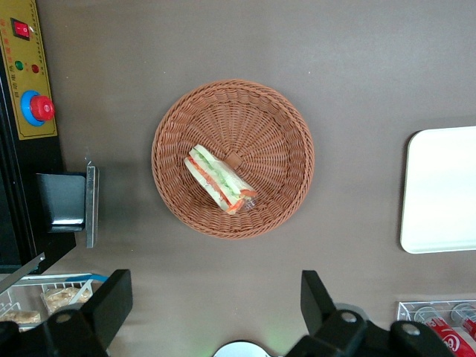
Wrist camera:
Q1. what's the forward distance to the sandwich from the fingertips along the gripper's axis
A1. Around 34.0 cm.

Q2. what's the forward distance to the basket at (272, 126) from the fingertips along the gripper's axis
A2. Around 40.1 cm.

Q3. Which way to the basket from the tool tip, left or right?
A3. Right.

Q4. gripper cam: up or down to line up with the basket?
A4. Up.

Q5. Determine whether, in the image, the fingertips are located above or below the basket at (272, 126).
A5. Below.

